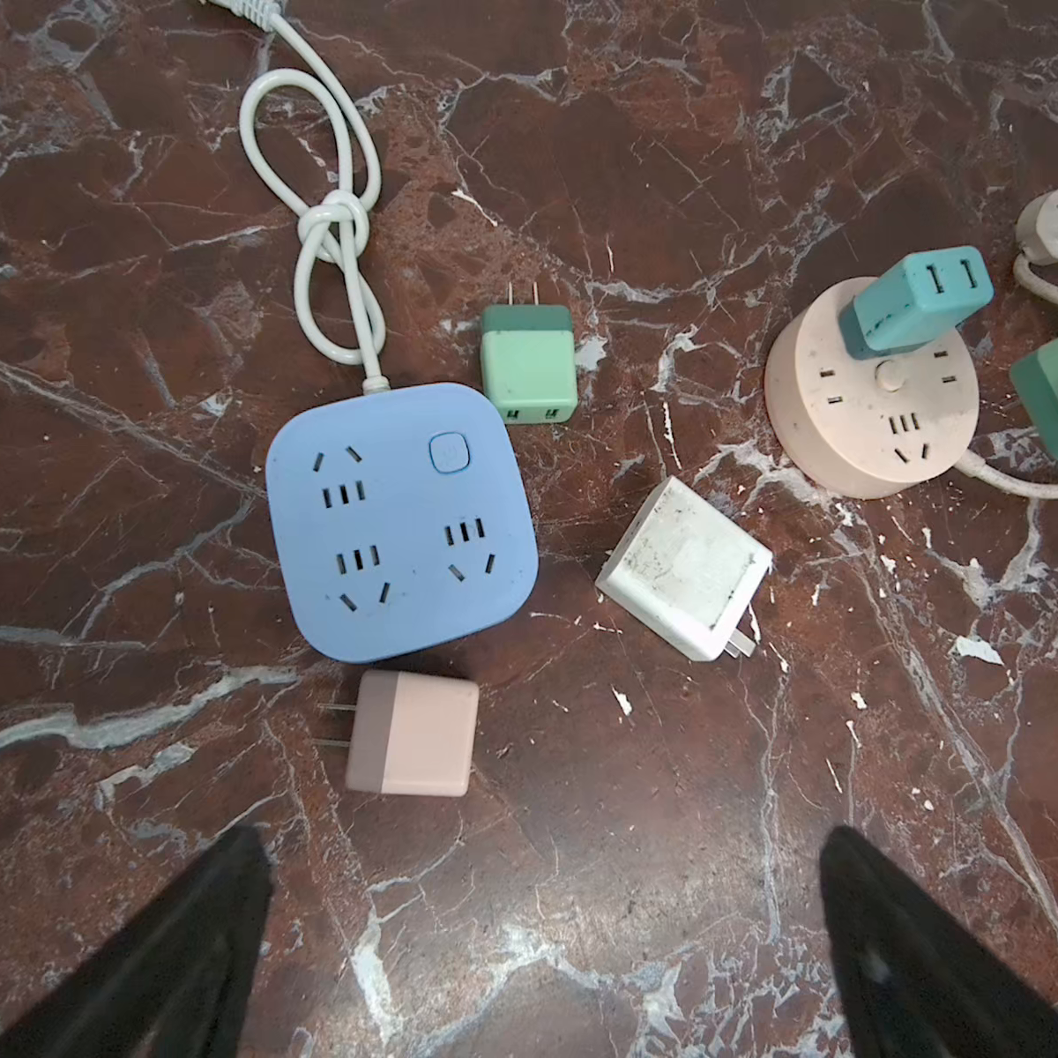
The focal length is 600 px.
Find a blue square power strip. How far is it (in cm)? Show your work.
Position in the image: (403, 526)
Edge pixels: (369, 395), (430, 645)
Size in the image = sqrt((430 - 369)^2 + (645 - 395)^2) = 257 px
True size: about 9.8 cm
Depth = focal length * true size / size in the image = 600 * 9.8 / 257 = 22.9 cm
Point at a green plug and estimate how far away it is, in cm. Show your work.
Position in the image: (526, 332)
Edge pixels: (481, 366), (575, 361)
Size in the image = sqrt((575 - 481)^2 + (366 - 361)^2) = 94 px
True size: about 4.2 cm
Depth = focal length * true size / size in the image = 600 * 4.2 / 94 = 26.8 cm
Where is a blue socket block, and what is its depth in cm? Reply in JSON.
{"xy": [932, 292], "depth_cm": 24.8}
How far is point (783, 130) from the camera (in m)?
0.346
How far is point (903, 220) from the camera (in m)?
0.350
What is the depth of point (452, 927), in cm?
24.0
